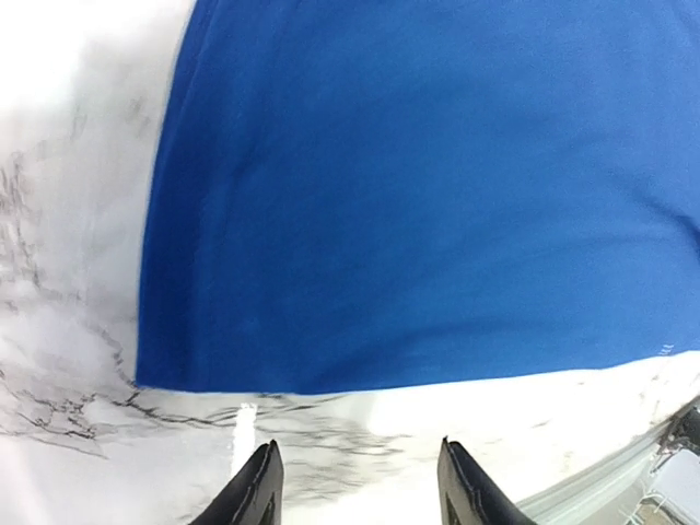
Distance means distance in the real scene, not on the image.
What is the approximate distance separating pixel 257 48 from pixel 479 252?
90 millimetres

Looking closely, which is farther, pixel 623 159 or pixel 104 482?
pixel 623 159

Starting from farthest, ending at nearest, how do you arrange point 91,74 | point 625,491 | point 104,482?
point 625,491 → point 104,482 → point 91,74

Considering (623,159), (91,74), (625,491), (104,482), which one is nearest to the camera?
(91,74)

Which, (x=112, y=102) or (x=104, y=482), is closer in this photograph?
(x=112, y=102)

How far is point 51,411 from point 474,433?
0.16 m

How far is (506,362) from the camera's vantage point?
141 millimetres

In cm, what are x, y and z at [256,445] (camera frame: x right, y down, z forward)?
(-3.3, 5.8, 10.9)

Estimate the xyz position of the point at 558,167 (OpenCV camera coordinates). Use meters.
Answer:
(0.075, -0.038, 0.121)

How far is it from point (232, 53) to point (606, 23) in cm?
15.8

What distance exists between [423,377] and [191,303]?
0.08 metres

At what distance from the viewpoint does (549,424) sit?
0.18m

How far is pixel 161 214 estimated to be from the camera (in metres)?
0.08

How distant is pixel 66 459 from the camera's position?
0.276ft

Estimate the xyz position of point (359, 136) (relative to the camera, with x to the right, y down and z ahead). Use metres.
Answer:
(0.001, -0.034, 0.090)

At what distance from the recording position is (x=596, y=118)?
0.12 m

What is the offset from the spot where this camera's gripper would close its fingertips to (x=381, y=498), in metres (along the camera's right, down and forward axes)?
(0.010, 0.047, 0.048)

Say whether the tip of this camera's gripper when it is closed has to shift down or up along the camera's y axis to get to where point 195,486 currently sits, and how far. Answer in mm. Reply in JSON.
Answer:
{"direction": "down", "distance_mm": 22}

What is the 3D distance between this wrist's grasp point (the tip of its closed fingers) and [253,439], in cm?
3.8

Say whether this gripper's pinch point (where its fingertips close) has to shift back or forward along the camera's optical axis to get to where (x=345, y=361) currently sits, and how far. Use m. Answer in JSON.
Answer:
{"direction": "forward", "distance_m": 0.017}

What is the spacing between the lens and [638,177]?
0.474 ft

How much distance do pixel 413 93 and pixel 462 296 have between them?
66 mm

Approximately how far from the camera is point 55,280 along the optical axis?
0.07m

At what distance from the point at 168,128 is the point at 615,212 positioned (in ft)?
0.58

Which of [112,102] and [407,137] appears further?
[407,137]

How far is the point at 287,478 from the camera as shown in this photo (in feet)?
0.39

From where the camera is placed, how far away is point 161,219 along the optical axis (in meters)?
0.08
